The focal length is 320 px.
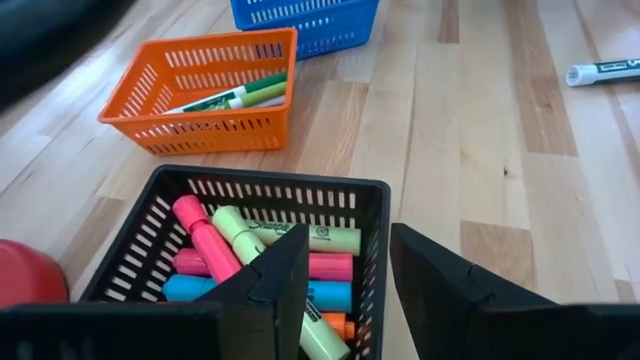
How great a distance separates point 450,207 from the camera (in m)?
0.238

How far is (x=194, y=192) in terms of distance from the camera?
0.733 ft

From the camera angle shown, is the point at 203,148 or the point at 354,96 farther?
the point at 354,96

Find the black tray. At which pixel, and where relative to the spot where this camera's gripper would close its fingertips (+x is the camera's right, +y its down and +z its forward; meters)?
(370, 216), offset (0.020, 0.002, 0.095)

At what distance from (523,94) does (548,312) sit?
1.043ft

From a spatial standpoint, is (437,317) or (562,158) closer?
(437,317)

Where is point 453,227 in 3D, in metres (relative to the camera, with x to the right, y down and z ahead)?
(0.093, 0.031, 0.228)

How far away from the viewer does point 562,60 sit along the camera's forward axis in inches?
12.68

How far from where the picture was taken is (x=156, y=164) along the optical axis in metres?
0.292

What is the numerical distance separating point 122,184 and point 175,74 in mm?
125

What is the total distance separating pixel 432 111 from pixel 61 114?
38.8cm

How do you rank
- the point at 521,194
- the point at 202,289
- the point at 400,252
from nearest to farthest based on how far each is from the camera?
the point at 400,252 → the point at 202,289 → the point at 521,194

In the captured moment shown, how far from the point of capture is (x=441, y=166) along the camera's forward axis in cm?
26.0

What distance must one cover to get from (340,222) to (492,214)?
11.0 centimetres

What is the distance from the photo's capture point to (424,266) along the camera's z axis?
79 millimetres

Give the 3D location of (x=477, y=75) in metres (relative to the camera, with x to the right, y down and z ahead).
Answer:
(0.155, -0.108, 0.321)

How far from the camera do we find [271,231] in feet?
0.712

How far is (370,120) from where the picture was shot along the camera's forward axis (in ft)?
0.977
